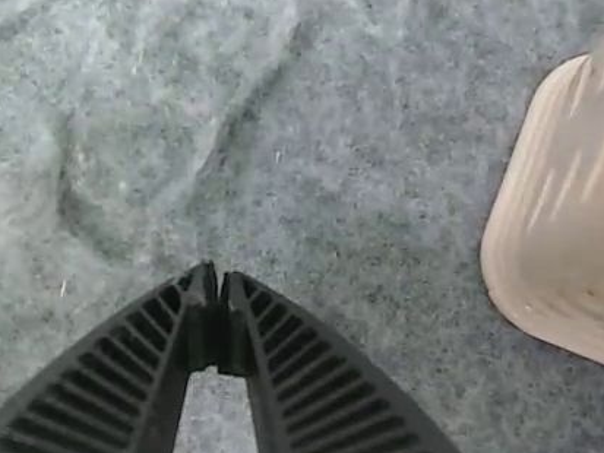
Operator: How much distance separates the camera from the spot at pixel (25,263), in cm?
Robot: roughly 16.8 centimeters
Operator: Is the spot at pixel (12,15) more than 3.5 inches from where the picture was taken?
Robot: yes
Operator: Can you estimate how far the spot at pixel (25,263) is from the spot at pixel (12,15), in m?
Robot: roughly 0.070 meters
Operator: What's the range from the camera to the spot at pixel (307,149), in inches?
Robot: roughly 6.7 inches
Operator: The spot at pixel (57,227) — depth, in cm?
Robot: roughly 16.8 centimeters
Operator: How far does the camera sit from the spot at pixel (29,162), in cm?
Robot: roughly 17.1 centimeters
